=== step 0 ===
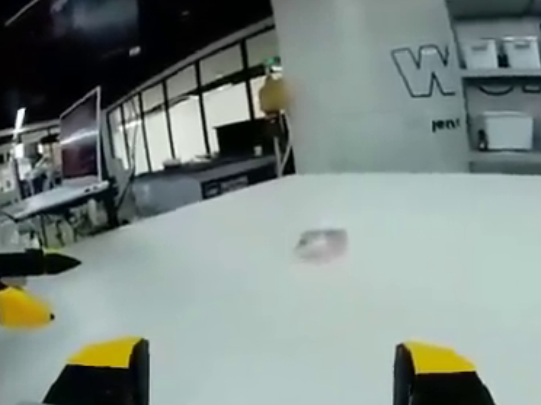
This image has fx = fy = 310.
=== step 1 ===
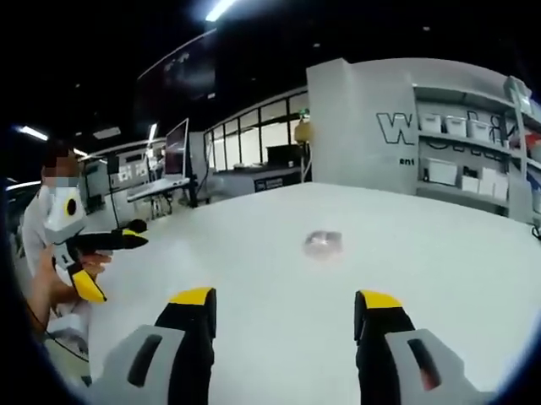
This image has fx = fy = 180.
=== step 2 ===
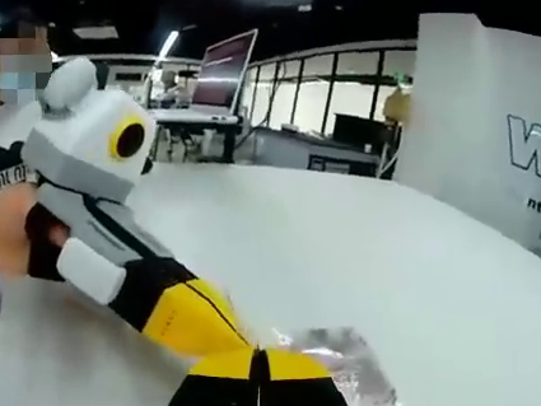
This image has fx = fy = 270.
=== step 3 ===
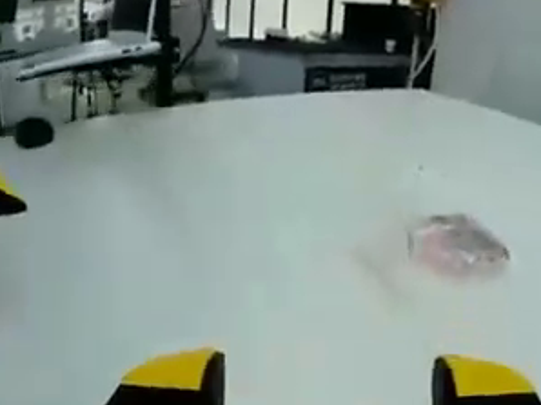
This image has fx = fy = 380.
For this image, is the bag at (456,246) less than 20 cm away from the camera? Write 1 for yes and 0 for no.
0
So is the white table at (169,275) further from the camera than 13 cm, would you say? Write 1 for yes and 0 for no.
1
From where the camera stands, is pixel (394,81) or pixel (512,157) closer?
pixel (512,157)
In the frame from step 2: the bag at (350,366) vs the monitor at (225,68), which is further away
monitor
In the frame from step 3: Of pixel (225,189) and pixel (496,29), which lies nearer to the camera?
pixel (225,189)
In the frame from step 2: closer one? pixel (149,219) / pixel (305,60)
pixel (149,219)
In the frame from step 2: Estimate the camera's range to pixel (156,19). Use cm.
358
